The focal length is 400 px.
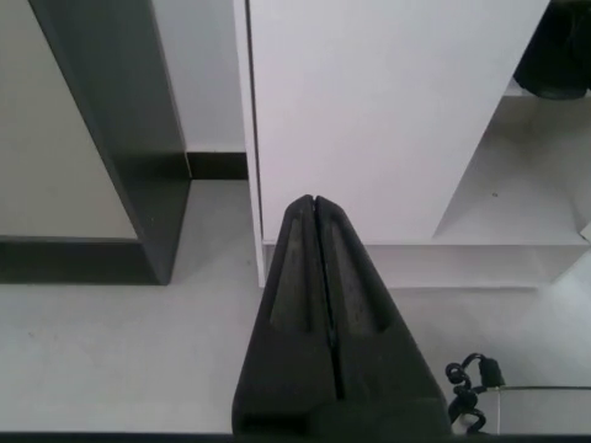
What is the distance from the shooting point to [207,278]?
0.743 metres

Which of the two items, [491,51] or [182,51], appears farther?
[182,51]

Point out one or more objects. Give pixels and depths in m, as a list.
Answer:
- slippers (585,49): 0.510 m

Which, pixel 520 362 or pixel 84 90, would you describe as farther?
pixel 520 362

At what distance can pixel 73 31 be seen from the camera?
41.3 cm

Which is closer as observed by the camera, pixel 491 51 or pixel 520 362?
pixel 491 51

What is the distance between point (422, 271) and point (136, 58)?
588 millimetres

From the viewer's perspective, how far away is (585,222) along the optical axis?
2.053ft

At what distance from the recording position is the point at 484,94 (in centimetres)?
44.4

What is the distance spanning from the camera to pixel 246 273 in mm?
750

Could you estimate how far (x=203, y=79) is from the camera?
72.6 centimetres

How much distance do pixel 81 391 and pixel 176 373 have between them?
5.90 inches

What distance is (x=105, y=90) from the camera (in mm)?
487

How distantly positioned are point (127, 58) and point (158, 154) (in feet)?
0.561

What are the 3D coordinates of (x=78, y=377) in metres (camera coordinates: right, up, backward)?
(-0.351, -0.252, -0.622)

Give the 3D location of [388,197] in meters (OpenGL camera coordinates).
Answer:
(0.131, 0.034, -0.568)

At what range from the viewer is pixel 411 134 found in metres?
0.486

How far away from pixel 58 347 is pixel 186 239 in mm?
294
